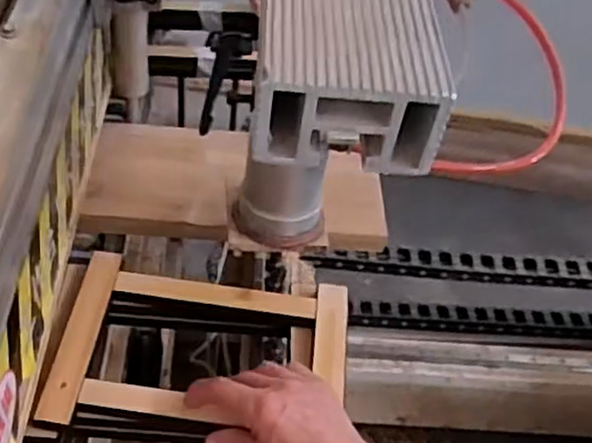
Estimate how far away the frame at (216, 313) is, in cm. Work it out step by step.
Endpoints: (60, 338), (345, 379)
Physical size ~ 24.3 cm
Size in the image = sqrt((345 - 60)**2 + (379 - 338)**2) = 288 px
Focal length ~ 690 px
Depth = focal length * physical size / size in the image = 690 * 24.3 / 288 = 58.2 cm
